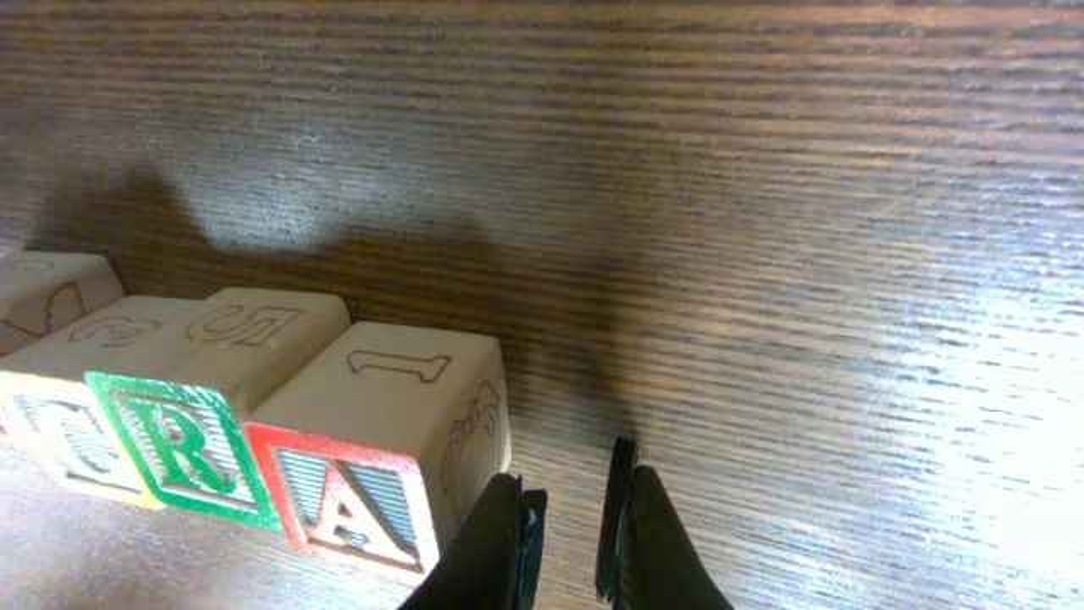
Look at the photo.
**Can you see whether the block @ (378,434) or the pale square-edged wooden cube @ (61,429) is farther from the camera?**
The pale square-edged wooden cube

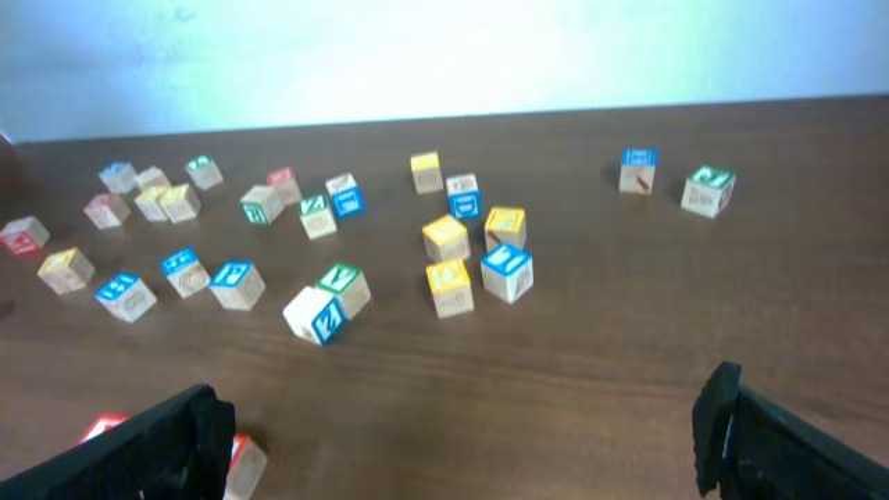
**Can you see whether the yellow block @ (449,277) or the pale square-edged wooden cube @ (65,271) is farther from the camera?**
The pale square-edged wooden cube

